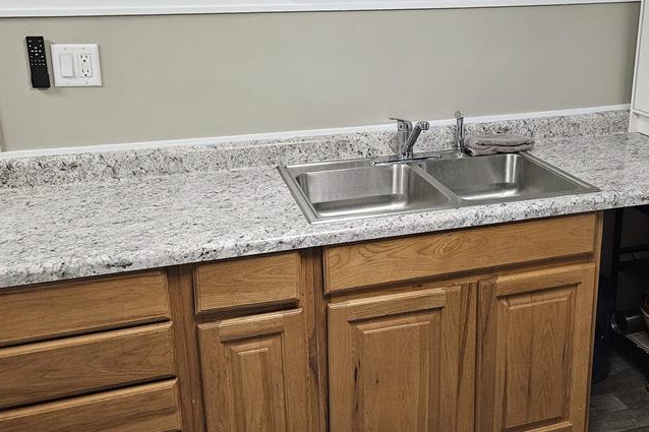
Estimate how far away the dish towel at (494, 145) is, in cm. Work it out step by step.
Opposite edges: (463, 145), (535, 143)
Real size ≈ 24.7 cm
Apparent size = √((535 - 463)² + (145 - 143)²) = 72 px
Focal length ≈ 690 px
Distance from the camera = focal length × real size / apparent size = 690 × 24.7 / 72 = 236.7 cm
